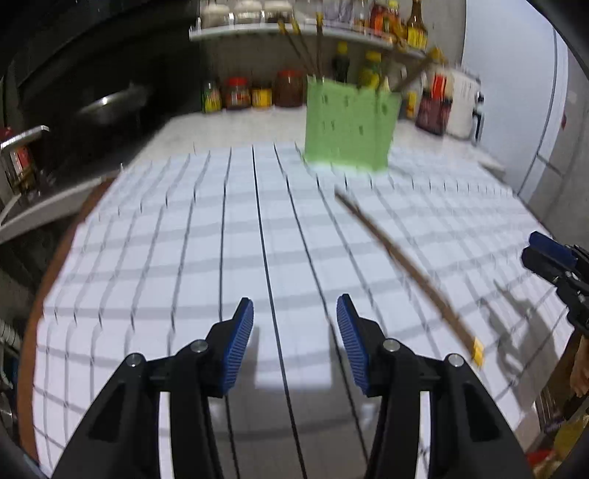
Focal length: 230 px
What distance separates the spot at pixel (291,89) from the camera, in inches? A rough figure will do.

23 in

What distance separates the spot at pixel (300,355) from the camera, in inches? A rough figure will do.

6 in

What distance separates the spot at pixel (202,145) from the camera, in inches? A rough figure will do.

16 in

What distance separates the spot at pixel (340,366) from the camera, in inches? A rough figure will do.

5 in

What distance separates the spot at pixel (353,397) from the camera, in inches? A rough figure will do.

5 in

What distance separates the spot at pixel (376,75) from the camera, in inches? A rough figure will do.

22 in

